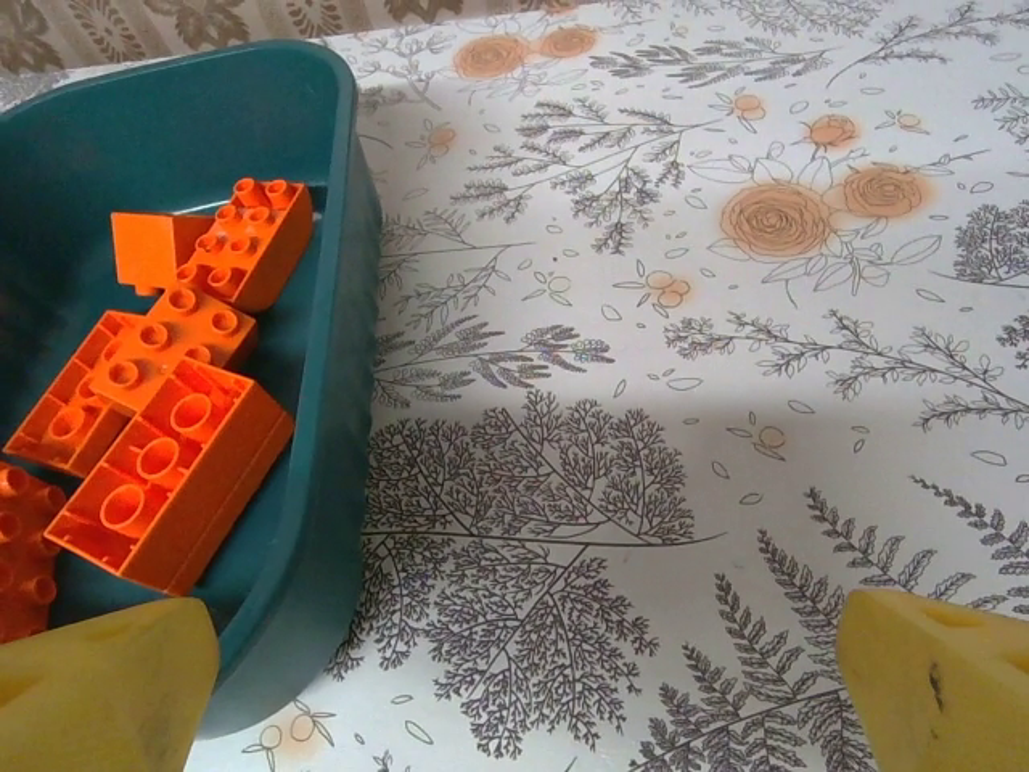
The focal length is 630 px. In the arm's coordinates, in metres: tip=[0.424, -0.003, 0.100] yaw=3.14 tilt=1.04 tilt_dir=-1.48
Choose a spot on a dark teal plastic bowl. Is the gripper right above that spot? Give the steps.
Dark teal plastic bowl: pixel (330, 322)
Spot straight below the gripper: (578, 702)
Error right in the image ≈ -0.051 m
Error up in the image ≈ 0.080 m
Image right, in the arm's axes = (cos(yaw), sin(yaw)) = (cos(3.14), sin(3.14)) = (-1.000, 0.002)
Image up, in the arm's axes = (-sin(yaw), cos(yaw)) = (-0.002, -1.000)
Move = error right · image right + error up · image up = -0.051 · (-1.000, 0.002) + 0.080 · (-0.002, -1.000) = (0.051, -0.080) m
New position = tip + move = (0.424, -0.003) + (0.051, -0.080) = (0.475, -0.083) m
Distance to move = √(0.051² + (-0.080)²) = 0.095 m
Lined up (within 0.02 m)? 0.095 ≥ 0.02, so no
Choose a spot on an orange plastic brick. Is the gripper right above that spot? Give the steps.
Orange plastic brick: pixel (20, 563)
Spot straight below the gripper: (578, 702)
Error right in the image ≈ -0.168 m
Error up in the image ≈ 0.042 m
Image right, in the arm's axes = (cos(yaw), sin(yaw)) = (cos(3.14), sin(3.14)) = (-1.000, 0.002)
Image up, in the arm's axes = (-sin(yaw), cos(yaw)) = (-0.002, -1.000)
Move = error right · image right + error up · image up = -0.168 · (-1.000, 0.002) + 0.042 · (-0.002, -1.000) = (0.168, -0.042) m
New position = tip + move = (0.424, -0.003) + (0.168, -0.042) = (0.592, -0.045) m
Distance to move = √(0.168² + (-0.042)²) = 0.173 m
Lined up (within 0.02 m)? 0.173 ≥ 0.02, so no
